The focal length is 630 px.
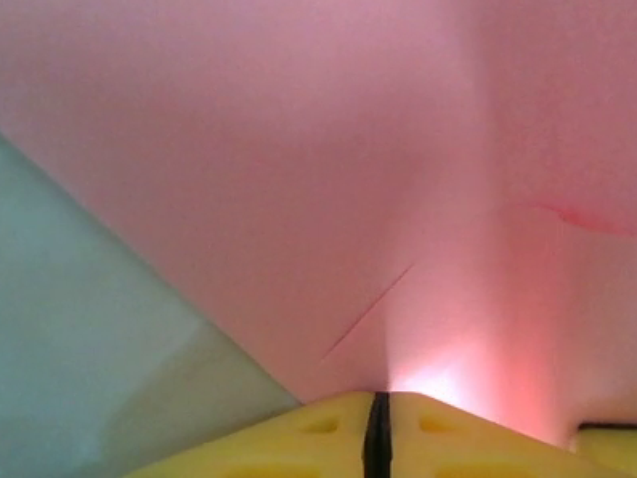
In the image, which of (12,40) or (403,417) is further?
(403,417)

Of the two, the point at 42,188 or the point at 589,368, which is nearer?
the point at 42,188

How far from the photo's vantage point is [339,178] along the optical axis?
69 mm

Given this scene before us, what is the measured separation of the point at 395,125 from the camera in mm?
66

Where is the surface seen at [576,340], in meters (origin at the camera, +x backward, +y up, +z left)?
(-0.083, -0.014, -0.035)

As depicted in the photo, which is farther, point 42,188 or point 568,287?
point 568,287

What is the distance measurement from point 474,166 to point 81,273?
0.043m

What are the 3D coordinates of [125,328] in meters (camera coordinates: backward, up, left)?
(-0.069, -0.009, 0.020)

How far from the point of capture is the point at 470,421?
0.080 m

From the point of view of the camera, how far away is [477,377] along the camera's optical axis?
0.094 metres

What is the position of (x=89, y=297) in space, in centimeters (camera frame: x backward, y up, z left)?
(-6.6, -0.6, 2.3)

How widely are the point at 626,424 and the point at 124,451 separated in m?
0.063

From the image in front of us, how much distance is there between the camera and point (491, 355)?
0.091 m

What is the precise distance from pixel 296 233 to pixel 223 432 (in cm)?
2.8

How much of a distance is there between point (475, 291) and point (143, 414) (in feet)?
0.142

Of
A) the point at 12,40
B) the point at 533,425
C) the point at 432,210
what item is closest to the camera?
the point at 12,40

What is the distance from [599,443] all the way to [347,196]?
0.045 meters

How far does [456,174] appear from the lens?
0.071 m

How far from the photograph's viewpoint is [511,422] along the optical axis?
9.8 centimetres

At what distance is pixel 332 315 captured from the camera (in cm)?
8.1

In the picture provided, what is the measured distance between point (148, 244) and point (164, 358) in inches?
0.57

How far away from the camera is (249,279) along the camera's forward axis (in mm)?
74

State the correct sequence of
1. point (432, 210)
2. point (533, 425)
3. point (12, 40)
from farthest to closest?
1. point (533, 425)
2. point (432, 210)
3. point (12, 40)
